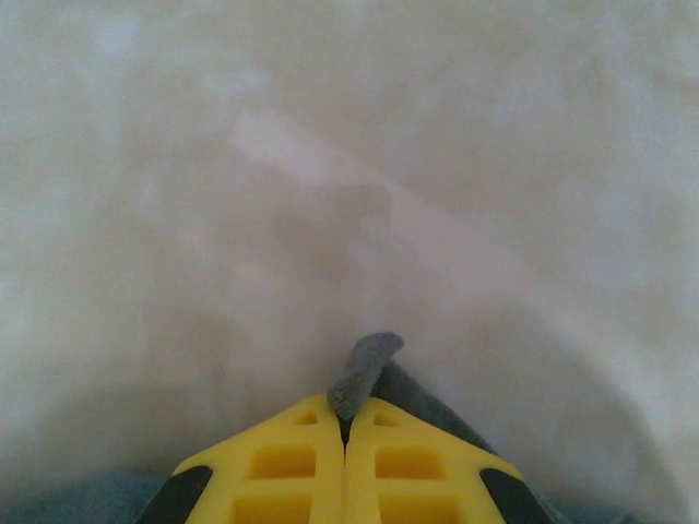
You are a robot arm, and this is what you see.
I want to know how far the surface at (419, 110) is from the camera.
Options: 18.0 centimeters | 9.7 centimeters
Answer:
9.7 centimeters
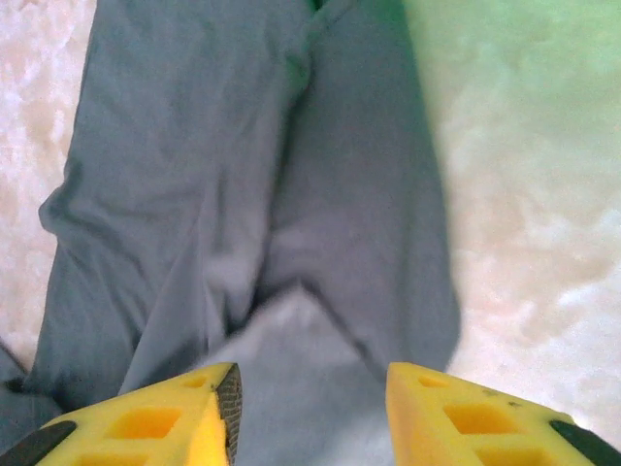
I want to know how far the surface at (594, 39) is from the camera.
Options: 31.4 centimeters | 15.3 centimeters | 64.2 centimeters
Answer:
15.3 centimeters
